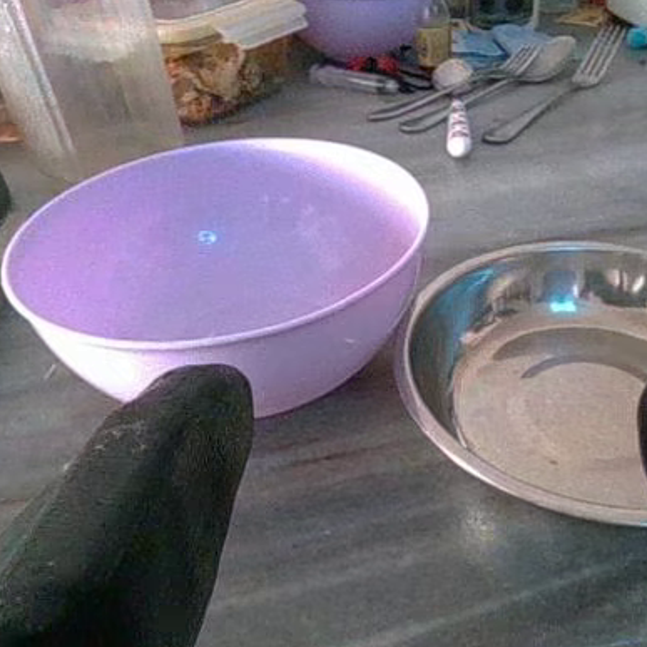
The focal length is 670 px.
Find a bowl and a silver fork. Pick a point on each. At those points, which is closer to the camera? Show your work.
Bowl: at (263, 256), depth ≈ 27.6 cm
Silver fork: at (602, 50), depth ≈ 55.8 cm
Comparison: 27.6 < 55.8
Closer to the camera: bowl
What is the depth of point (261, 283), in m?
0.27
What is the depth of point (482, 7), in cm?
59.8
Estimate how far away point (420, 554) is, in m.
0.19
